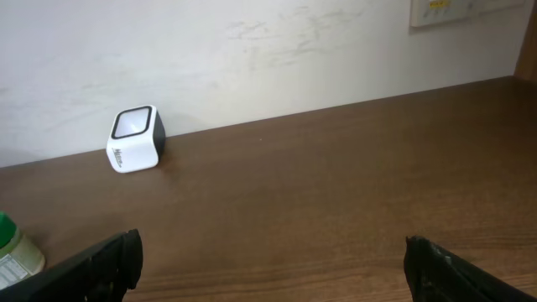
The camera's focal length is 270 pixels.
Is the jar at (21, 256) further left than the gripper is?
Yes
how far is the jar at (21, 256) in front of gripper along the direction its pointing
158 millimetres
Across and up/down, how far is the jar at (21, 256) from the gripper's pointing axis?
282 millimetres to the left and 169 millimetres down
